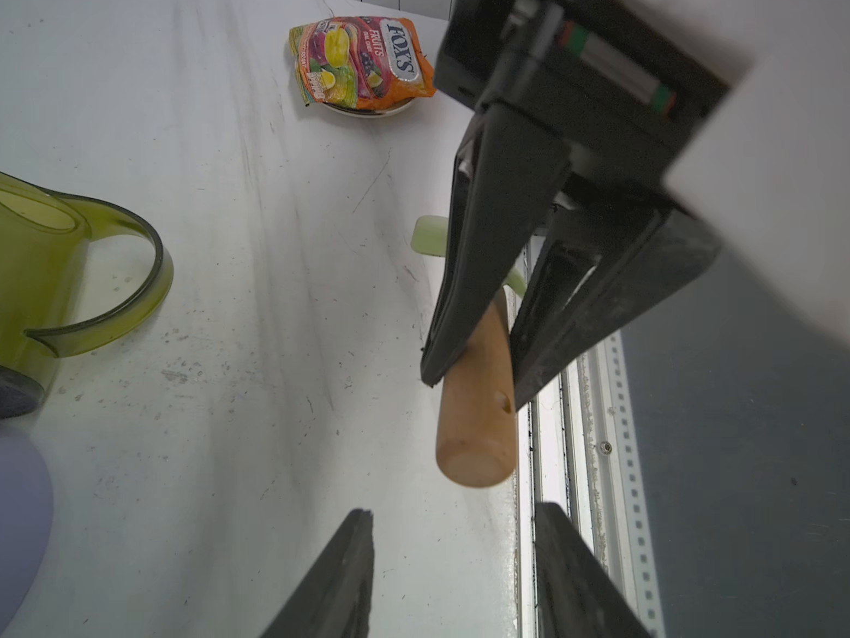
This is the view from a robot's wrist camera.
The left/right gap between the gripper fingers and the olive watering can at <10, 279> measures 25.9 cm left.
To bring the fingertips to the wooden handle at <476, 452>, the gripper must move 1.0 cm right, 0.9 cm up and 1.3 cm forward.
The camera is separated from the olive watering can at <10, 279> by 22.2 cm.
